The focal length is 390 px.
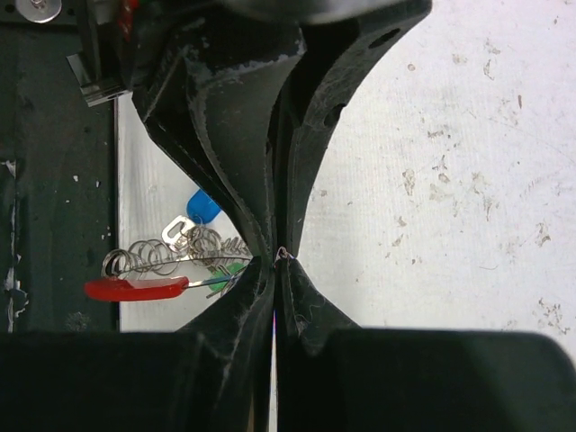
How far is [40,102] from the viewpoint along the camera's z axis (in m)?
0.27

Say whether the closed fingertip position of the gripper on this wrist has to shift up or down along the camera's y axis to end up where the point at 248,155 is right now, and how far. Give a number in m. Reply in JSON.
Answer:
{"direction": "up", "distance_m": 0.035}

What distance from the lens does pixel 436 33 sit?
34.7 centimetres

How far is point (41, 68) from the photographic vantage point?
273 mm

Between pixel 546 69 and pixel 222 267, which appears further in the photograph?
pixel 546 69

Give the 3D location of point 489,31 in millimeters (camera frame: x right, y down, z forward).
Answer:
(186, -170, 359)

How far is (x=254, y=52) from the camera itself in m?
0.07

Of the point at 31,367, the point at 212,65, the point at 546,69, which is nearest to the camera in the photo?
the point at 31,367

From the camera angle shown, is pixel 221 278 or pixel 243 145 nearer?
pixel 243 145

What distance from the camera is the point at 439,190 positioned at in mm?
328

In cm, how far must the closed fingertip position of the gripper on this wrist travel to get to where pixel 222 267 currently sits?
14.2

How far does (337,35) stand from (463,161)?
0.951ft

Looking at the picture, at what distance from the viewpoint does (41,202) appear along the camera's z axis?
26.3 centimetres

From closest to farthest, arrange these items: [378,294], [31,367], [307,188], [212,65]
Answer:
[31,367], [212,65], [307,188], [378,294]

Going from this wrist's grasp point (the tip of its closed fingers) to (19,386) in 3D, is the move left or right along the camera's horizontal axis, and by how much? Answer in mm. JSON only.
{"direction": "left", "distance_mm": 16}

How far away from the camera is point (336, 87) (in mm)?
101

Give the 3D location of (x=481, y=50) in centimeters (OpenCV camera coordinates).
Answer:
(17.6, -15.0, 35.5)

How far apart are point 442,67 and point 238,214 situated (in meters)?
0.28

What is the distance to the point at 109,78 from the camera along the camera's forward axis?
5.07 inches

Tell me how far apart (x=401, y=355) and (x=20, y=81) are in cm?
32.6

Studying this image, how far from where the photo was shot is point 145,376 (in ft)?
0.10

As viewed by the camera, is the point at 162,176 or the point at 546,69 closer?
the point at 162,176

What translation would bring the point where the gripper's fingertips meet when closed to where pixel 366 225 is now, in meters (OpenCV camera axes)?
(0.068, -0.010, 0.161)

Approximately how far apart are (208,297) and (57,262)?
10.5cm

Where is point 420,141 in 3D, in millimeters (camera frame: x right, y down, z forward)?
(112, -62, 330)

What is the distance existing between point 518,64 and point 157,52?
0.39 m

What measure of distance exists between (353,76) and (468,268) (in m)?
0.27
